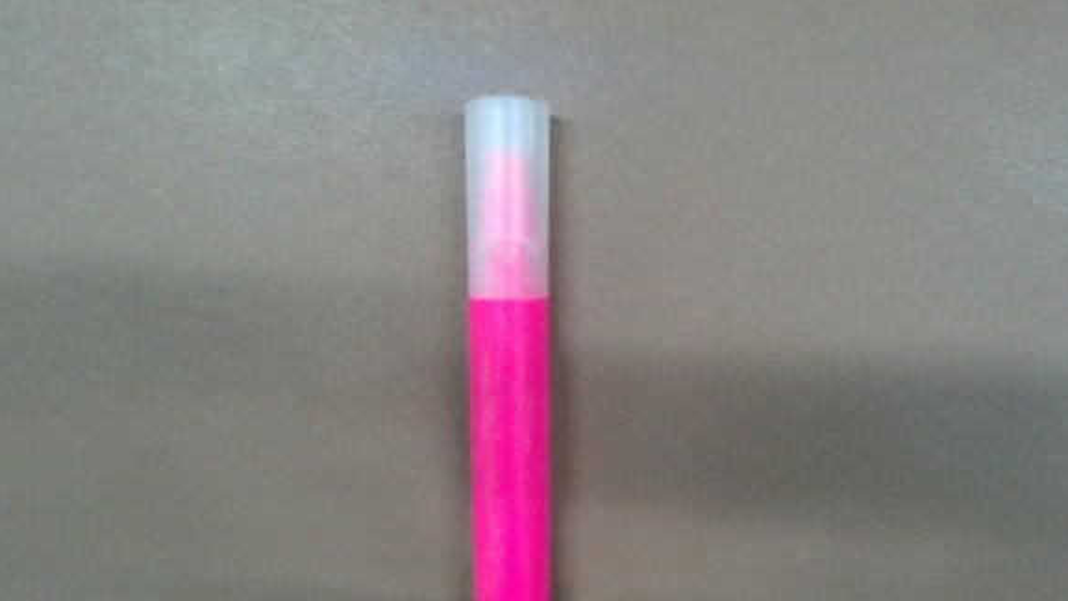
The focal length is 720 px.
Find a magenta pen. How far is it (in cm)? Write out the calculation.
Pixel: (508, 128)
Opposite edges: (471, 427), (548, 427)
Apparent size = 548 - 471 = 77 px
True size: about 1.4 cm
Depth = focal length * true size / apparent size = 720 * 1.4 / 77 = 13.1 cm
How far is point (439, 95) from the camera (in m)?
0.134
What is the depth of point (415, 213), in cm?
13.8
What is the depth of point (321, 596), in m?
0.156
